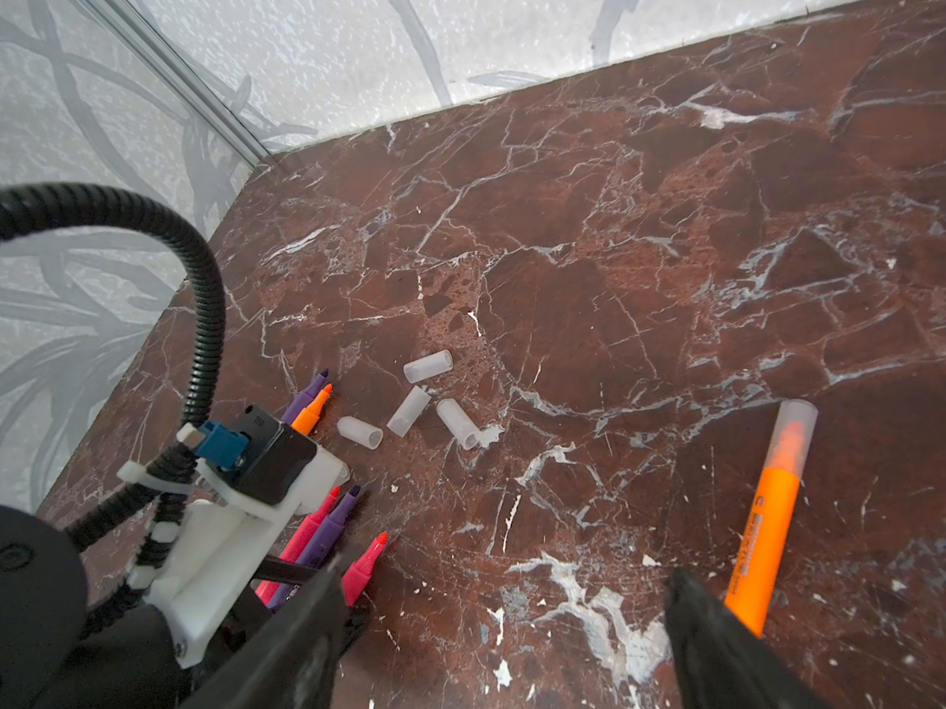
> Which direction, left or right, do you sweep the purple pen located at [321, 542] to get it farther from the gripper, as the camera sees it?
A. left
B. right
A
> If every pixel's y is replaced by the image height minus y, which side of the purple pen located at [321, 542] does the orange pen located at [775, 498] land on, left or right?
A. left
B. right
B
> Taking the translucent pen cap located at [787, 454] as zero, is the gripper's sideways error toward the camera's left or right?
A. left
B. right
A
> Comparing closeness to the camera, which of these claims is accurate: the orange pen located at [775, 498] is nearer or the purple pen located at [321, 542] is nearer?
A. the orange pen is nearer
B. the purple pen is nearer
A
> Would a student be correct in claiming the camera is closer to the orange pen located at [775, 498] than to the purple pen located at [321, 542]?
A. yes
B. no
A
